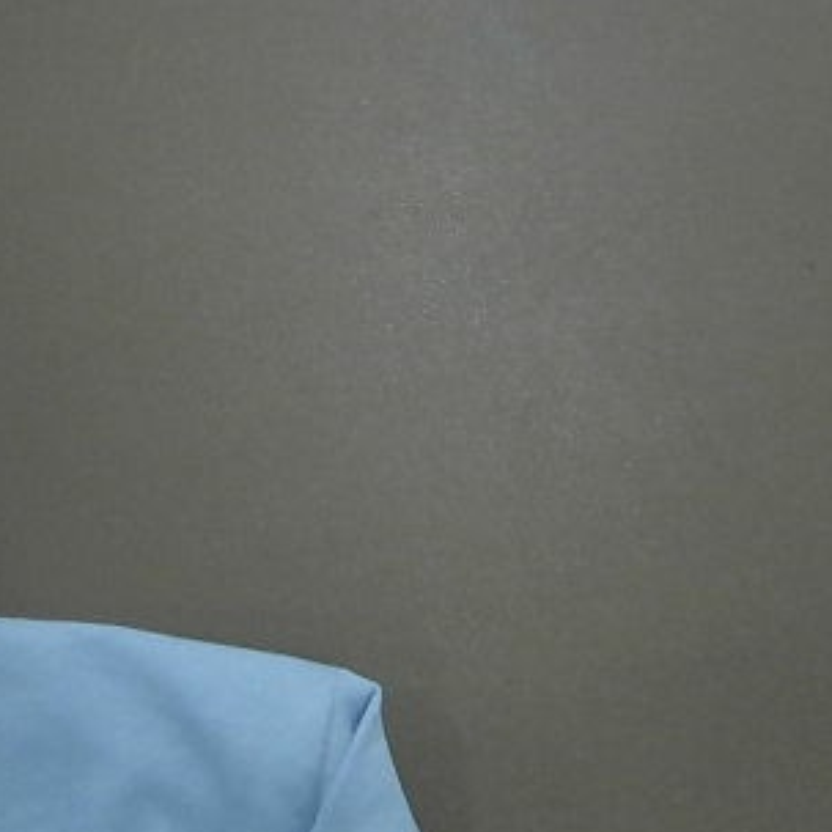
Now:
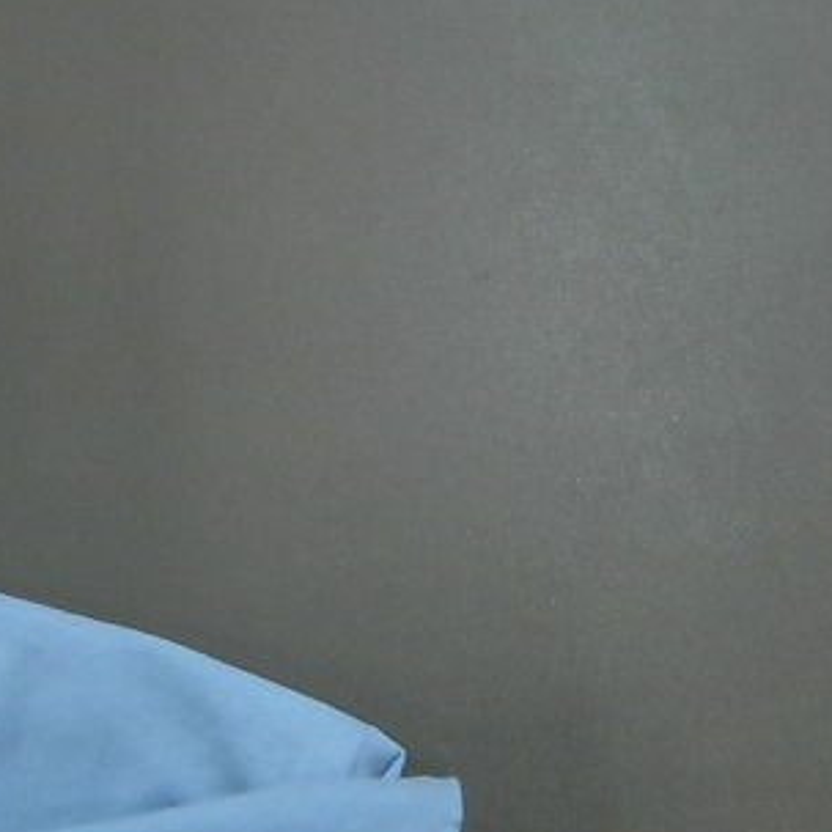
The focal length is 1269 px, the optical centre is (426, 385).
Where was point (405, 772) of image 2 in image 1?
[383, 713]
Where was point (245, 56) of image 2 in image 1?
[89, 36]
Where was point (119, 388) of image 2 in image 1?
[17, 384]
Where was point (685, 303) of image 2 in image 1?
[573, 213]
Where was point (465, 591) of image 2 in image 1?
[411, 525]
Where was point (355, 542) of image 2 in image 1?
[291, 496]
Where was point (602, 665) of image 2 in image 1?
[559, 572]
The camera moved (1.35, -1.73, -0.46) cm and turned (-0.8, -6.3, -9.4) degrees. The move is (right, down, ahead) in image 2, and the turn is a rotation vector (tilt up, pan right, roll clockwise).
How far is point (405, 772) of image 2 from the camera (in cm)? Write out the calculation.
In image 1: (383, 713)
Lens distortion: small
Without the rotation = (383, 713) rotated by (0.8, 6.3, 9.4) degrees = (471, 694)
Parallax in y = 694 - 772 = -78 px
Pixels from centre = 694 - 385 = 309 px
Depth = (focal length * move down - pixels from centre * move ahead) / parallax = (1269 * (-1.73) - 309 * (-0.46)) / (-78) = (-2195.37 - (-142.14)) / (-78) = -2053.23 / (-78) = 26.3 cm
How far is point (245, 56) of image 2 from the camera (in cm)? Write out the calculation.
In image 1: (89, 36)
Lens distortion: small
Without the rotation = (89, 36) rotated by (0.8, 6.3, 9.4) degrees = (294, -14)
Parallax in y = -14 - 56 = -70 px
Pixels from centre = -14 - 385 = -399 px
Depth = (focal length * move down - pixels from centre * move ahead) / parallax = (1269 * (-1.73) - (-399) * (-0.46)) / (-70) = (-2195.37 - 183.54) / (-70) = -2378.91 / (-70) = 34.0 cm
